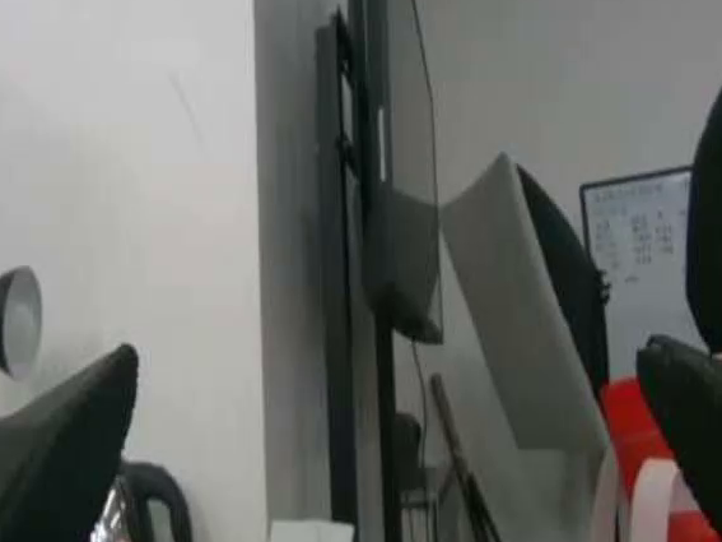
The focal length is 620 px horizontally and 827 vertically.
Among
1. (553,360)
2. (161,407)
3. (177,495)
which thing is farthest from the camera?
(553,360)

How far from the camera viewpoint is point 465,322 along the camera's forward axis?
3.29 metres

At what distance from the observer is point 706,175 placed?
1.26 metres

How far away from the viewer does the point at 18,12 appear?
1.14 metres

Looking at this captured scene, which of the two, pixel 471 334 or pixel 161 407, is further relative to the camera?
pixel 471 334

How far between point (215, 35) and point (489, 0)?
2.71m

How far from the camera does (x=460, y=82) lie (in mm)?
3449

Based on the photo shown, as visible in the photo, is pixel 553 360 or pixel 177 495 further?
pixel 553 360

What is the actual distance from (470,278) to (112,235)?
4.574 ft

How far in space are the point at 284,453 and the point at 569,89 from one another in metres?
2.74

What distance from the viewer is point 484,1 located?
3.46 metres

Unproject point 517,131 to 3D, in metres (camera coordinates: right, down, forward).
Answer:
(0.836, -0.547, 3.350)

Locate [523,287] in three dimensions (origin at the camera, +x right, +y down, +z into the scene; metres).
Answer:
(0.502, 0.044, 1.924)

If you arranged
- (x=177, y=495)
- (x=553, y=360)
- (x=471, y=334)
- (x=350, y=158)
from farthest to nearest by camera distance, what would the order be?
(x=471, y=334), (x=553, y=360), (x=350, y=158), (x=177, y=495)

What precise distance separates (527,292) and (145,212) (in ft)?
4.07

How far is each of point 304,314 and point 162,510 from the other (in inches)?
14.93

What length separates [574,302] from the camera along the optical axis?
2.01 metres

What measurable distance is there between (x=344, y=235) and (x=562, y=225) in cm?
118.4

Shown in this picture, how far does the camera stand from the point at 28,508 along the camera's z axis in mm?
80

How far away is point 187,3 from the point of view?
1.07m

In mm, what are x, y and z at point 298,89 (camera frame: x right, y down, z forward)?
(-126, -271, 1258)

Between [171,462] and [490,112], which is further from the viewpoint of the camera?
[490,112]

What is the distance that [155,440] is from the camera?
3.293 ft
